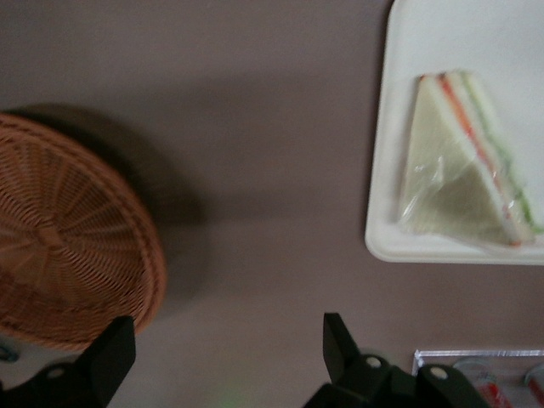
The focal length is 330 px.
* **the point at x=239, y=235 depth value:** 37.6 centimeters
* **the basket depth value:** 37.1 centimeters
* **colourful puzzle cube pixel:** not in view
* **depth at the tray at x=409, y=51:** 27.6 centimeters
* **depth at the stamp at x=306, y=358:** not in this picture
